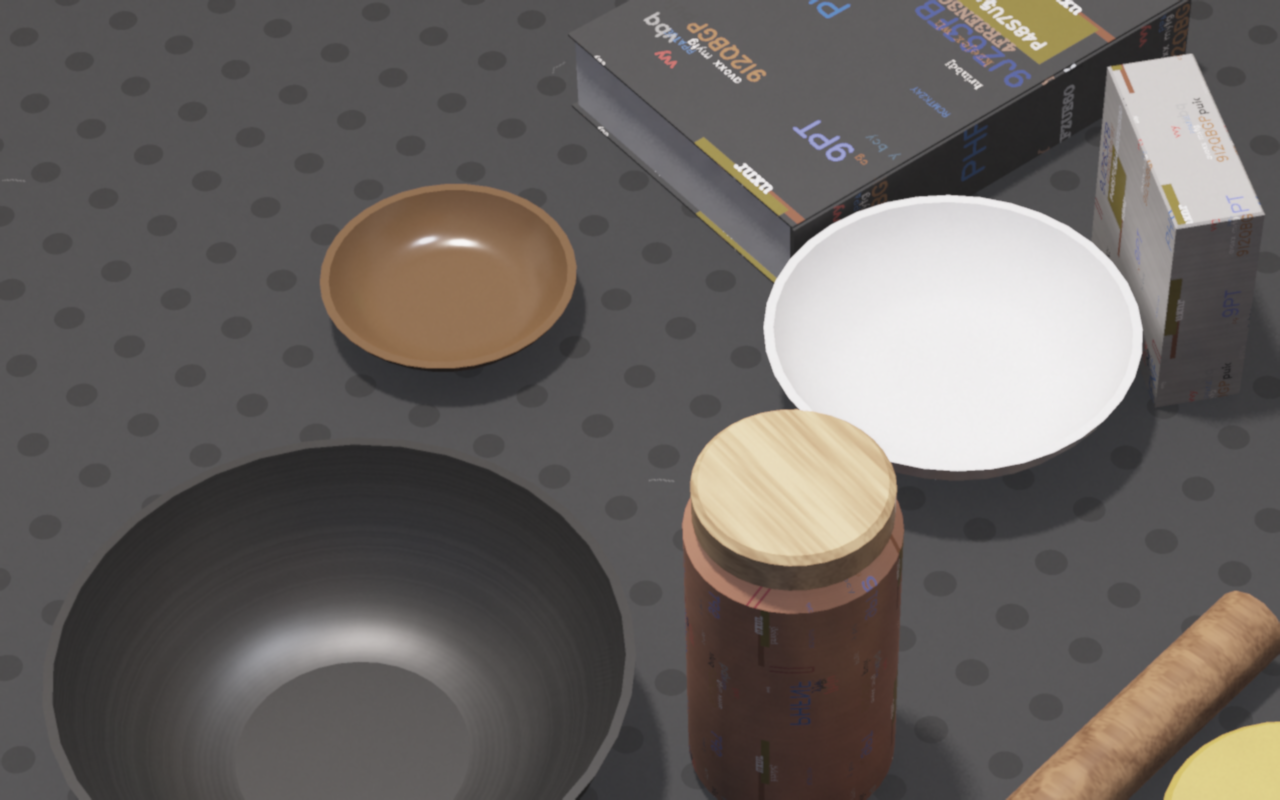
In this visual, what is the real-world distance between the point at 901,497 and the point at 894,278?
3.51 inches

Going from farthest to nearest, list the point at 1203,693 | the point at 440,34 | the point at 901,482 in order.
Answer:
the point at 440,34, the point at 901,482, the point at 1203,693

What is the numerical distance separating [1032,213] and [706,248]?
0.382 feet

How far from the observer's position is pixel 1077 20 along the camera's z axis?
1294 mm

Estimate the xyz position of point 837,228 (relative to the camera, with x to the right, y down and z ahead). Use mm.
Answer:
(67, -58, 1233)

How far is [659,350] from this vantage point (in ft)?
4.070

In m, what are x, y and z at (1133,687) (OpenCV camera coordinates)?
(0.150, 0.088, 1.110)

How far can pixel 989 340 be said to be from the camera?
4.048ft

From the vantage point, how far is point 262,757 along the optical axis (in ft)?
3.688

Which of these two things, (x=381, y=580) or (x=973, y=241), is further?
(x=973, y=241)

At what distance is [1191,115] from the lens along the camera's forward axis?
118.7 centimetres

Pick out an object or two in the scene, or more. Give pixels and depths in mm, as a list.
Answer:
- box [1178, 226]: 1153 mm
- jar [792, 609]: 1024 mm

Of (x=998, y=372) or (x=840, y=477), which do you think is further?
(x=998, y=372)

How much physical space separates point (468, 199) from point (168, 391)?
0.126 metres

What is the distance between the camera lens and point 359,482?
1.153m

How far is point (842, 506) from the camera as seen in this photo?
1024mm

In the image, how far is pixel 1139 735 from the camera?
1.096 m

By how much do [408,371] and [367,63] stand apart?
0.156 metres
